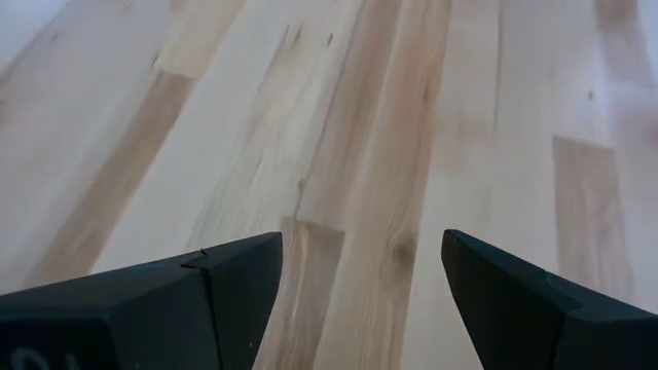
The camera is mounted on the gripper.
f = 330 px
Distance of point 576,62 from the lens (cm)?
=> 30.6 cm
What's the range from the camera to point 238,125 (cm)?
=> 24.8 cm
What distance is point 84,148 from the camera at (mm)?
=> 230 mm
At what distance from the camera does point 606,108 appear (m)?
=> 0.284 m
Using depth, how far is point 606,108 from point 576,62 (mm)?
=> 54 mm
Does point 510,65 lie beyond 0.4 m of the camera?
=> no
